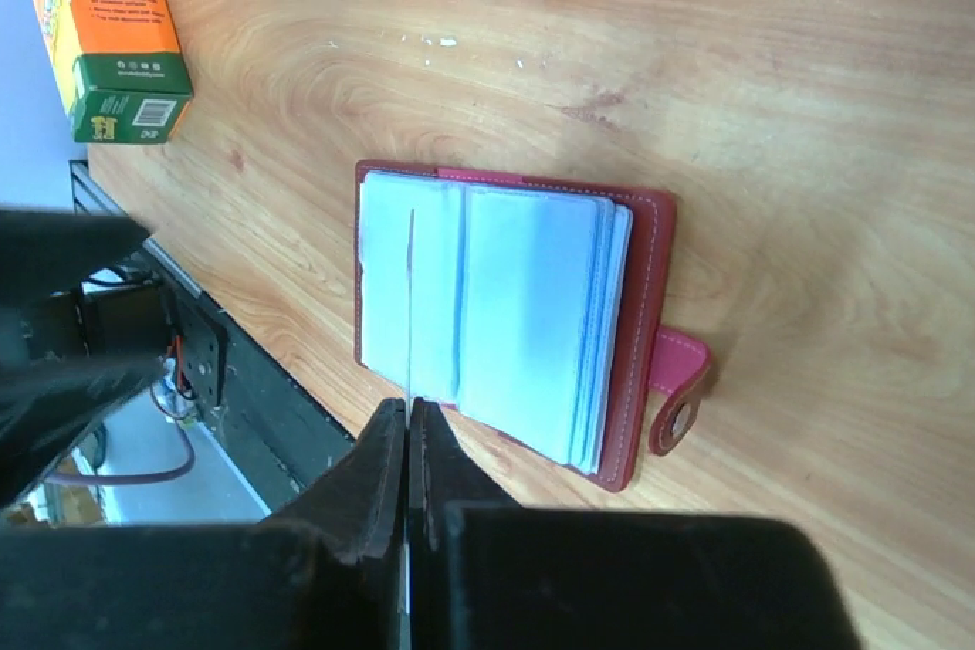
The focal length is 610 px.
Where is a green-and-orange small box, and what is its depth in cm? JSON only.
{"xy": [122, 78], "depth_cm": 39.1}
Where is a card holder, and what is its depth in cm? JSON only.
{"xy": [662, 358], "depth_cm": 19.3}
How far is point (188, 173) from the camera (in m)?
0.456
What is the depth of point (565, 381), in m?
0.215
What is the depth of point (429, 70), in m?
0.247
